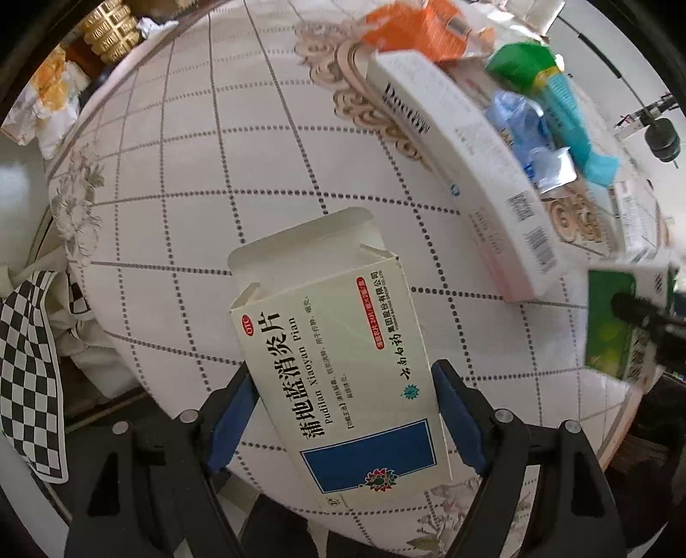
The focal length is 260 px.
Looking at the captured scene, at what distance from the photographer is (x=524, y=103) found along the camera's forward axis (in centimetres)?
18.2

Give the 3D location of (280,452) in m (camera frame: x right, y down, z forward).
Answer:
(-0.049, 0.123, 0.166)

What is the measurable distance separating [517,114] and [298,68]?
228 millimetres

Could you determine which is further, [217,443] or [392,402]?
[392,402]

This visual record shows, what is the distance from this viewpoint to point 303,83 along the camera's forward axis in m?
0.182

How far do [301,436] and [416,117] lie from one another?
0.741 ft

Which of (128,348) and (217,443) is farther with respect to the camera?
(128,348)

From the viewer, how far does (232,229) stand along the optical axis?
17.4 centimetres

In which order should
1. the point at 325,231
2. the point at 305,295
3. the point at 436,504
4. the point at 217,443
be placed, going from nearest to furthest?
the point at 217,443, the point at 305,295, the point at 325,231, the point at 436,504

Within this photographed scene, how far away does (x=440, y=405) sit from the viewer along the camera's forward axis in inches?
3.62

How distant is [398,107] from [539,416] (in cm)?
29.8

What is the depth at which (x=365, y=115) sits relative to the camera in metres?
0.180

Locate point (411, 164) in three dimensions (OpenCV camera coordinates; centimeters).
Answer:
(5.1, -9.4, 17.7)

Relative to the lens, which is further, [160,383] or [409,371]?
[160,383]

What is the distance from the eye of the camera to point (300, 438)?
0.312 ft

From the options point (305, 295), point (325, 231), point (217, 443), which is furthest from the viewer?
point (325, 231)

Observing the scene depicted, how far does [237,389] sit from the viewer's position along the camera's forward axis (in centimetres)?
8.4

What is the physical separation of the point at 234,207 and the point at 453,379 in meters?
0.177

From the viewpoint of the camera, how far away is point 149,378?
17.0 cm

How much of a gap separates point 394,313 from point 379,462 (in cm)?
6.7

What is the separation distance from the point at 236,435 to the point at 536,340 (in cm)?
21.7

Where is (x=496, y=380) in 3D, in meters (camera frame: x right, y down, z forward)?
(0.117, 0.070, 0.168)

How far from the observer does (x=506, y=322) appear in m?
0.171
